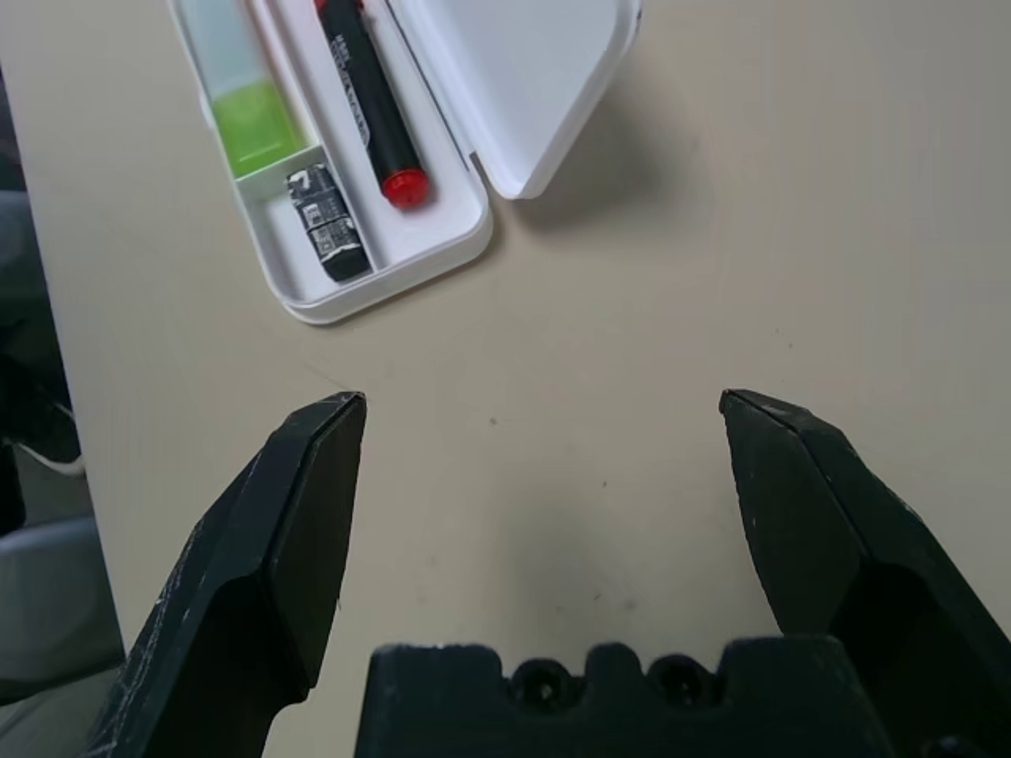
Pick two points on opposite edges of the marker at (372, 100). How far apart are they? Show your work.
Actual span ≈ 1.7 cm
Edge pixels: (352, 108), (392, 93)
Span in pixels = √((392 − 352)² + (108 − 93)²) = 43 px
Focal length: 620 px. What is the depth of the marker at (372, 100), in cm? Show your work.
Distance from the camera = focal length × actual span / span in pixels = 620 × 1.7 / 43 = 24.5 cm
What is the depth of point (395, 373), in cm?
22.5
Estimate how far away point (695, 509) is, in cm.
20.3
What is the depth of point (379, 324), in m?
0.231
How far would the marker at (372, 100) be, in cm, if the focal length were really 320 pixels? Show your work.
Distance from the camera = focal length × actual span / span in pixels = 320 × 1.7 / 43 = 12.7 cm
